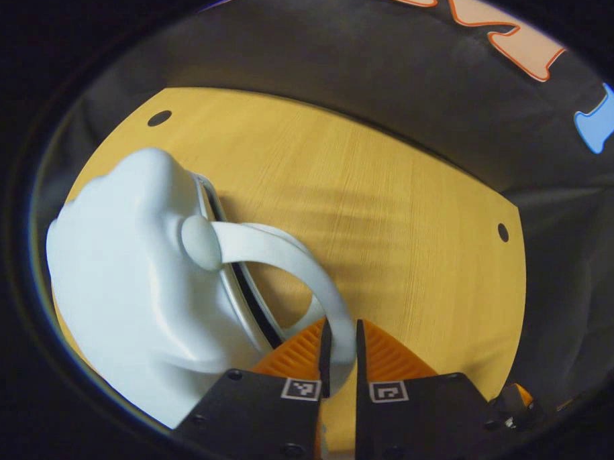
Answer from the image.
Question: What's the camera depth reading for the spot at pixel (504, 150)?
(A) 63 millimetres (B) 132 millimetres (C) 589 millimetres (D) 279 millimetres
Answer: D

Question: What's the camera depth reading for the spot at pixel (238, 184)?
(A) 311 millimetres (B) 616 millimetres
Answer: A

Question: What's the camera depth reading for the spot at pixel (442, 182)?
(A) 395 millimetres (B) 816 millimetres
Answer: A

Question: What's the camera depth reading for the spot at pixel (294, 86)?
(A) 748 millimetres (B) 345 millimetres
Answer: B

